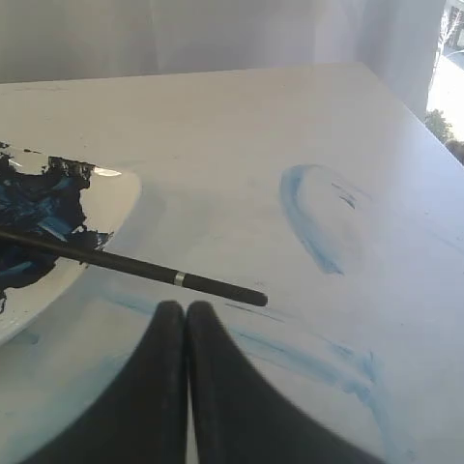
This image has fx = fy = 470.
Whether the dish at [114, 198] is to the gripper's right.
no
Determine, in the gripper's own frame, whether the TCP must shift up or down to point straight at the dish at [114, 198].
down
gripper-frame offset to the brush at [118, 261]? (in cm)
left by 4.0, down by 7.7, forward by 20.1
